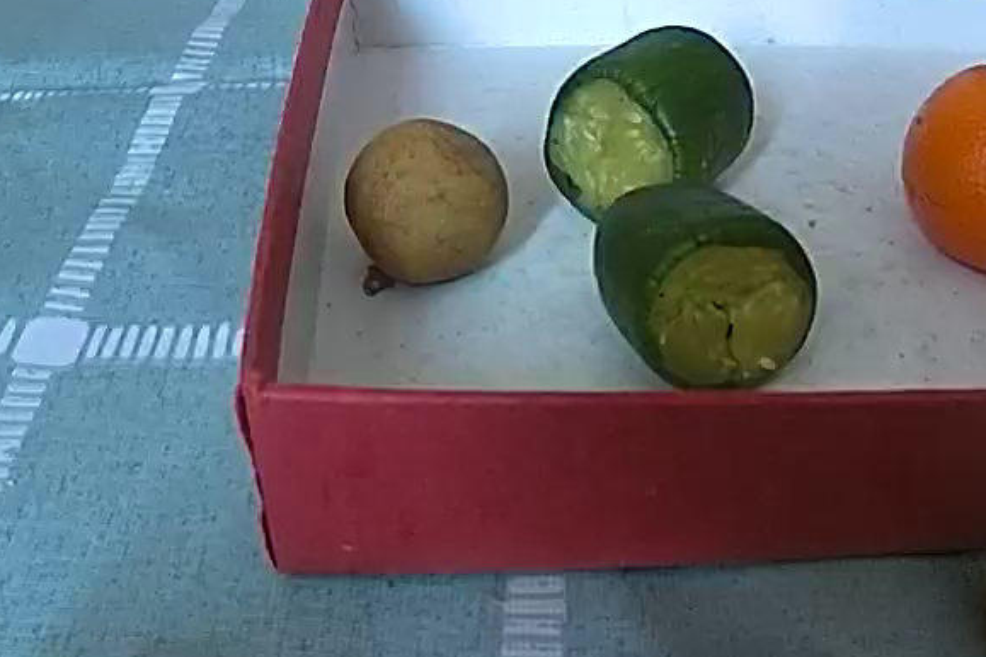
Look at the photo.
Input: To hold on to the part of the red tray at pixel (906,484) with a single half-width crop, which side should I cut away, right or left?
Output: left
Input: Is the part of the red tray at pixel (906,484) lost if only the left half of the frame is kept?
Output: yes
